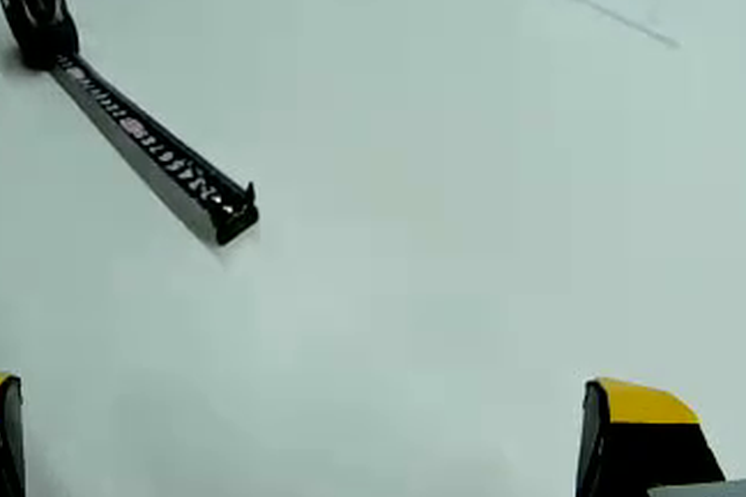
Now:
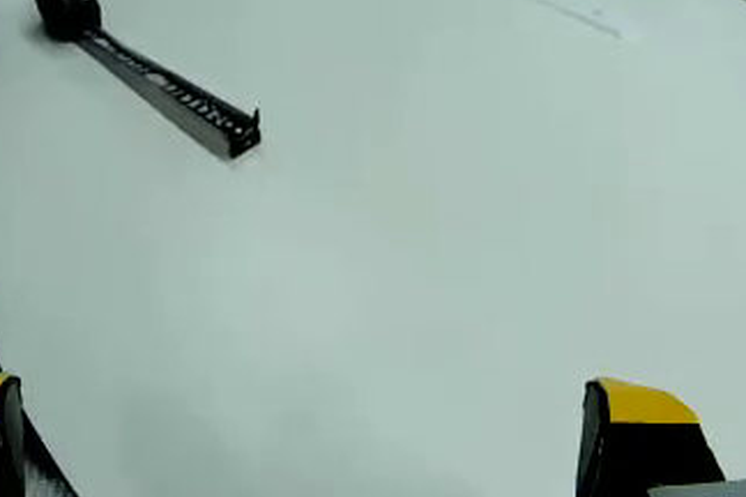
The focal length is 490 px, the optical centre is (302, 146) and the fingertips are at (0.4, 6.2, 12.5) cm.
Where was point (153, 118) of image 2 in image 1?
[128, 174]
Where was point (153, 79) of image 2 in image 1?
[128, 127]
